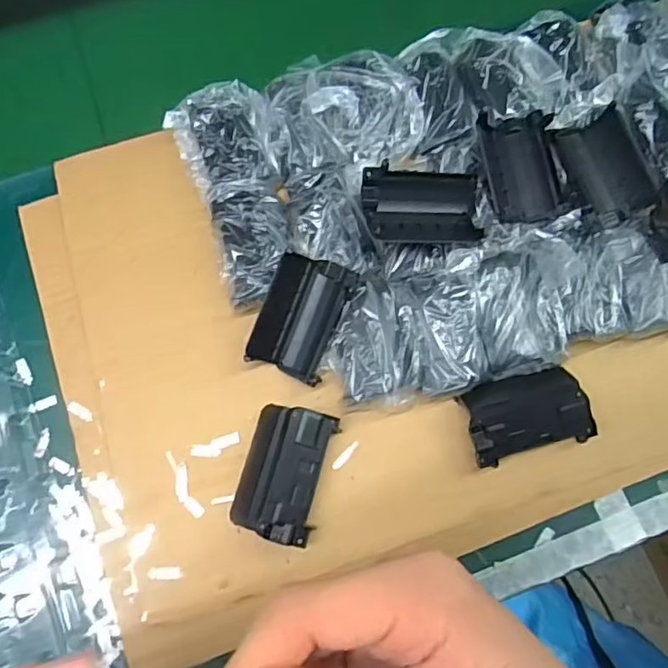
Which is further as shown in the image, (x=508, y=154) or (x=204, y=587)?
(x=508, y=154)

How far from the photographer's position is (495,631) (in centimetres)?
17.1

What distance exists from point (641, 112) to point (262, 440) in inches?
12.33

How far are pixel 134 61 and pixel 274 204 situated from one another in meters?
0.188

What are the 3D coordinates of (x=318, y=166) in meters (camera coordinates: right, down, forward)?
(-0.010, -0.106, 0.359)

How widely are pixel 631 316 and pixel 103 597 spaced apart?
34.7 centimetres

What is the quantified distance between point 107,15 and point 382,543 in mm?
435

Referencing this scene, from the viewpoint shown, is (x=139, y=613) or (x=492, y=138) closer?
(x=139, y=613)

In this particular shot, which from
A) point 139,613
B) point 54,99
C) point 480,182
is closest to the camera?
point 139,613

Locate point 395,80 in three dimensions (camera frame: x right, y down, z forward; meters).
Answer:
(0.041, -0.170, 0.377)

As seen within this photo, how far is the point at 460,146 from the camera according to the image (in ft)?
1.195

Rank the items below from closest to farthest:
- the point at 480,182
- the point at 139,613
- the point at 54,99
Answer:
the point at 139,613 → the point at 480,182 → the point at 54,99

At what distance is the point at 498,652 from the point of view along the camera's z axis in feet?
0.549

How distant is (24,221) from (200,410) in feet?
0.578

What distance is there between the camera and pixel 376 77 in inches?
14.82

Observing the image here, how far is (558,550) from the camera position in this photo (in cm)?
33.3

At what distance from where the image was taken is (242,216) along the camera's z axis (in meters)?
0.351

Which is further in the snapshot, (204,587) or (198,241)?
(198,241)

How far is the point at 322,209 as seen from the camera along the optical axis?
349mm

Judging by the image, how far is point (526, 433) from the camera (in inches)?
12.78

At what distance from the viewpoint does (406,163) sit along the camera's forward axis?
0.366m

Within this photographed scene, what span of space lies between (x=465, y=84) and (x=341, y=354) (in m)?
0.204

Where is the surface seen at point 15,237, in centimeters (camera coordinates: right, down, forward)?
(-20.9, -6.4, 37.9)
